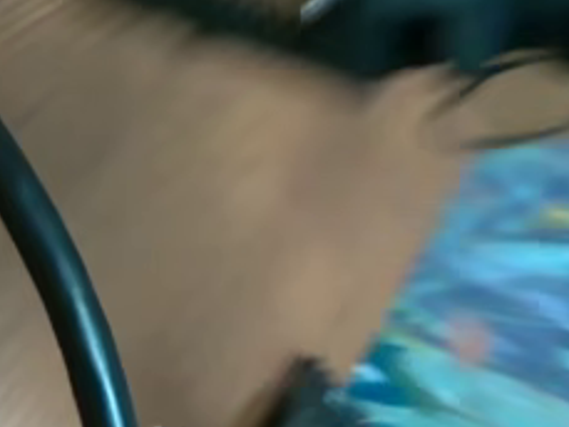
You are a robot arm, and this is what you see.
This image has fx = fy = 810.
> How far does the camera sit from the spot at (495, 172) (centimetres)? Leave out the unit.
100.0
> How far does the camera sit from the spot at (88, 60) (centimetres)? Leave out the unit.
53.1
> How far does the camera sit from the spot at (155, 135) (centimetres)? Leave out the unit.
57.0
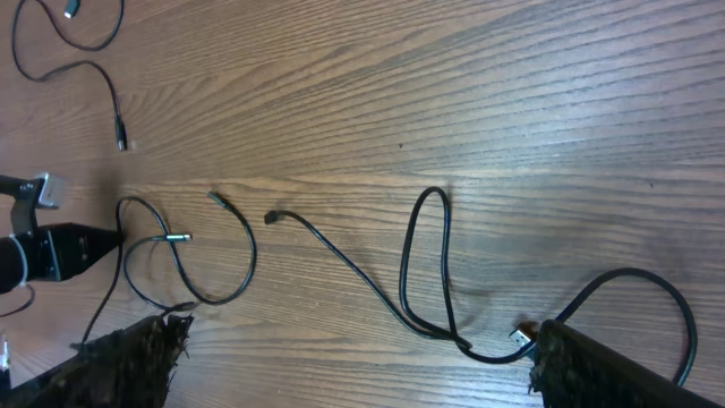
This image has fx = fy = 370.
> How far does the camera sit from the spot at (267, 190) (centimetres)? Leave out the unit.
39.7
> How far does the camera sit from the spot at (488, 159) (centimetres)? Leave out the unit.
29.2
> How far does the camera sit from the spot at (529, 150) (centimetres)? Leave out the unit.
27.7
